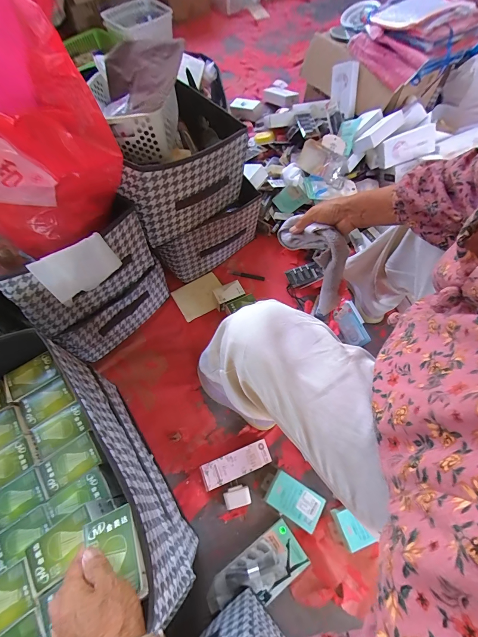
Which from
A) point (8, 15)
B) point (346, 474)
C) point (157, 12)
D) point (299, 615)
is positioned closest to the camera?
point (346, 474)

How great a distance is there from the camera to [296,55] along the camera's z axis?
1.49 m

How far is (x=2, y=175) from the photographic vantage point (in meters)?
0.43

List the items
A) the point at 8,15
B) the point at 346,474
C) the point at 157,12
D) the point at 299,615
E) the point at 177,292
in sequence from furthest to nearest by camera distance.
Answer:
the point at 157,12
the point at 177,292
the point at 299,615
the point at 8,15
the point at 346,474

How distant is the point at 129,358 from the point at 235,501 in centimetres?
42.2

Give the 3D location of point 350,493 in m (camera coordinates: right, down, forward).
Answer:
(0.106, 0.166, 0.275)

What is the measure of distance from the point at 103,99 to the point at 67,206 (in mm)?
388

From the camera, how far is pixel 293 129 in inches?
38.70

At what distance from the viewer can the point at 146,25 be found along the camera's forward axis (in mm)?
1461

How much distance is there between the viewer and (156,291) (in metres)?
0.78

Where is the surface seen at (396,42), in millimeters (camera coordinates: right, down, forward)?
(472, -827, 865)

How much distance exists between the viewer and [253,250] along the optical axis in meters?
0.93

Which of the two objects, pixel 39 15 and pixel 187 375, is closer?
pixel 39 15

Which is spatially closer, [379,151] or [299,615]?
[299,615]

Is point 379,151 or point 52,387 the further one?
point 379,151

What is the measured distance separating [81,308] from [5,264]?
178 mm

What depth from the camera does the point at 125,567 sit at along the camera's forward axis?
28.7cm

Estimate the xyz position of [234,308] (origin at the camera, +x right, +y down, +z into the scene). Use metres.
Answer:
(-0.013, -0.028, 0.788)

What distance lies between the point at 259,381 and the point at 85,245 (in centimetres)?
38.9

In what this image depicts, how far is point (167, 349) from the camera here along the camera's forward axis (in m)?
0.78

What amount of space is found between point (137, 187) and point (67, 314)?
28.8cm

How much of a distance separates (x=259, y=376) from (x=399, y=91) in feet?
3.56

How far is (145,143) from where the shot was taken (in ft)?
1.86
